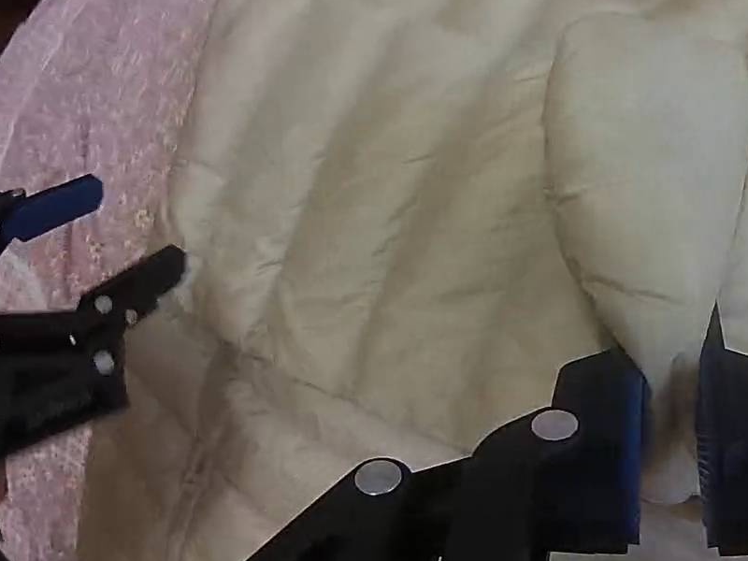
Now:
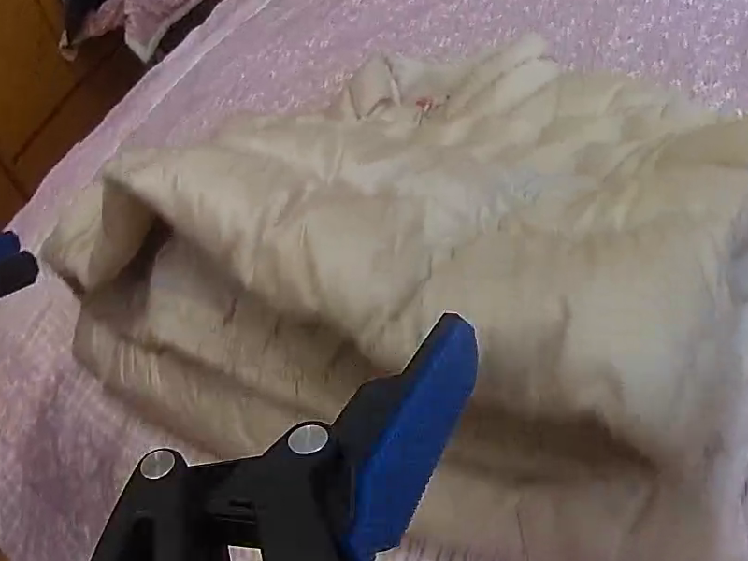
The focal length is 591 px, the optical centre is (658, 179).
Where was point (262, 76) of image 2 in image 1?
out of view
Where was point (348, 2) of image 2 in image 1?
out of view
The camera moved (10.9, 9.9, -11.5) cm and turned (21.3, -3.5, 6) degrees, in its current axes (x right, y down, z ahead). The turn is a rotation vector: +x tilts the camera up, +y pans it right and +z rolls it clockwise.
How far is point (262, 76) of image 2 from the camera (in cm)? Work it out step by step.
In image 1: out of view, so can't triangulate
Depth ≈ 53.1 cm
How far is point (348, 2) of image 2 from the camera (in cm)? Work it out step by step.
In image 1: out of view, so can't triangulate
Depth ≈ 63.6 cm
